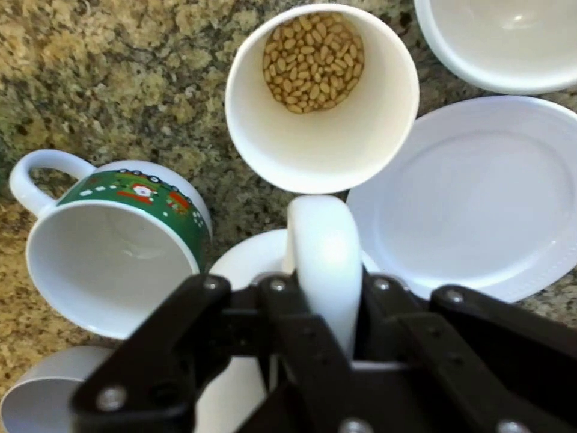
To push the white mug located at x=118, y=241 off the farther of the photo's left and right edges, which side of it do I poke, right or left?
left
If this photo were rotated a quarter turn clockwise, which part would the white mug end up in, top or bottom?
top
